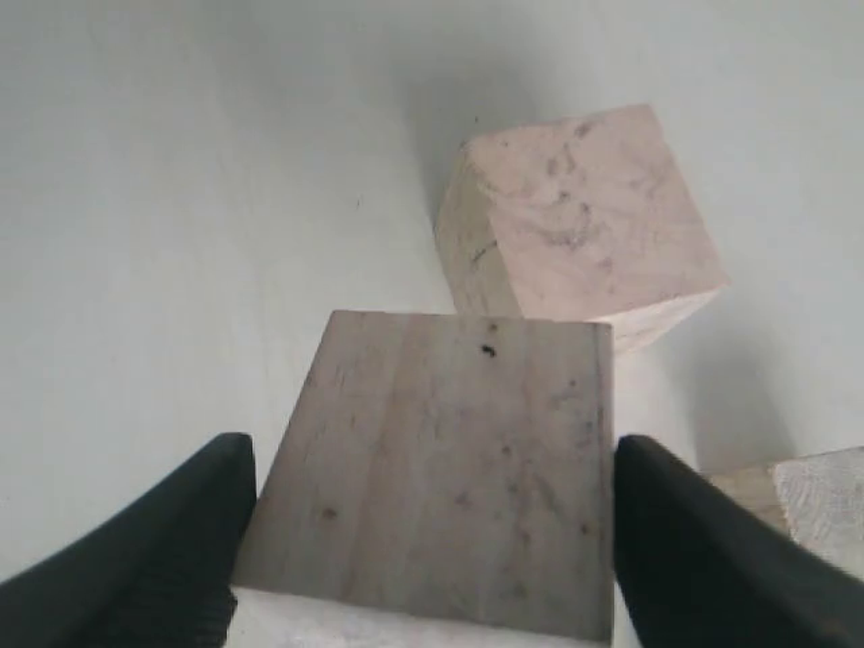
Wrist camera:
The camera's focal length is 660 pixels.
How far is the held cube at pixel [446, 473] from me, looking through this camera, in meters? Roughly 0.12 meters.
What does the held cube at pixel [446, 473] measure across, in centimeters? It measures about 6 centimeters.
